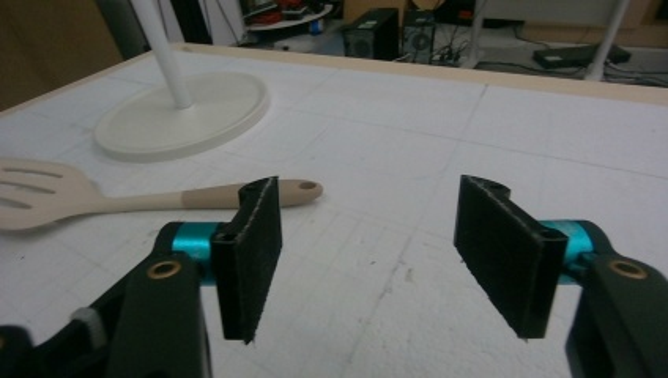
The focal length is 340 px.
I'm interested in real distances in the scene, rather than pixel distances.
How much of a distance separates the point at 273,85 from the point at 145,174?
0.211 metres

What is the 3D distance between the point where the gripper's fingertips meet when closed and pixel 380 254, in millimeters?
127

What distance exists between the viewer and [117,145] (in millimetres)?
365

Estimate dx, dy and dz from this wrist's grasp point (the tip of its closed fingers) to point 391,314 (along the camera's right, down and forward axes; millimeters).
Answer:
(24, 66, 85)

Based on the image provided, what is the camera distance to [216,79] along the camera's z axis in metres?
0.483

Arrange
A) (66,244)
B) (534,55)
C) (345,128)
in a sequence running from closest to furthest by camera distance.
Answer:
(66,244) → (345,128) → (534,55)

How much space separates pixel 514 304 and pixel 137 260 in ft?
0.831

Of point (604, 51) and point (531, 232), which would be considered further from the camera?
point (604, 51)

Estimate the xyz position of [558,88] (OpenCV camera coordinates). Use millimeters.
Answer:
(253, -112, 382)

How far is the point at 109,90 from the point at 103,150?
21.7cm

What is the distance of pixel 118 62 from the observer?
176.7 cm

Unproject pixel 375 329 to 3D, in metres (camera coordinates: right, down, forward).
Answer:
(0.023, 0.079, 0.191)

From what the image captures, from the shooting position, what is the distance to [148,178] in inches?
12.98

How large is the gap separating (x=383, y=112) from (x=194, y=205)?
22.0 cm

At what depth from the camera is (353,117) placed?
380 mm

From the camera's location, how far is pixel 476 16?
1791mm

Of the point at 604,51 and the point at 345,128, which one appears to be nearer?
the point at 345,128

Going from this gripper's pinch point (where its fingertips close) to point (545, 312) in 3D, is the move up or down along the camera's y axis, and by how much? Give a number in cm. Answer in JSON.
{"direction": "down", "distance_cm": 2.0}

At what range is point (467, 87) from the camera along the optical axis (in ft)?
1.334

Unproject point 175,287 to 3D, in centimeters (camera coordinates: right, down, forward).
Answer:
(-2.8, 1.8, 6.1)

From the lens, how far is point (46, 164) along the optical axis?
32.5 cm

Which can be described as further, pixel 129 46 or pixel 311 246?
pixel 129 46

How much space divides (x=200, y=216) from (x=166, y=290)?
0.232 meters

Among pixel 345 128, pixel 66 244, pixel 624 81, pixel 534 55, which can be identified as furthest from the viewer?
pixel 534 55

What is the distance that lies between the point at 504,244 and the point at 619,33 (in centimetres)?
264.0

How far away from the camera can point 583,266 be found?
68mm

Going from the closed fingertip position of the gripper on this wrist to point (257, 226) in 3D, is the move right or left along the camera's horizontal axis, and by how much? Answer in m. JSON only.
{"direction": "left", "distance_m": 0.027}
